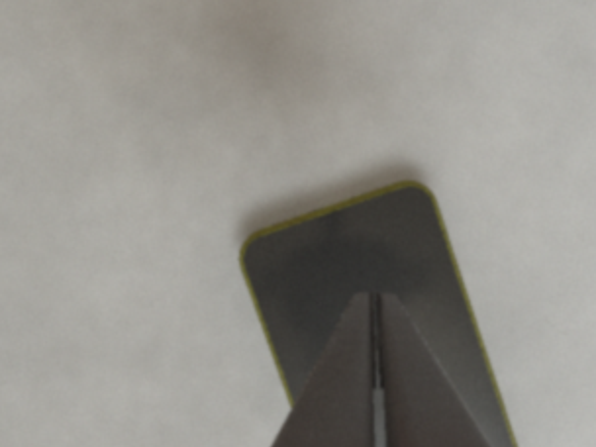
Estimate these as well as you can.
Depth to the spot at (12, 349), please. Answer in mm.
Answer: 194 millimeters.
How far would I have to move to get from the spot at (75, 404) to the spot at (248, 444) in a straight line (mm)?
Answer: 66 millimeters.
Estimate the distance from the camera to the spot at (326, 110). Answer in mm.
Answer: 172 millimeters.
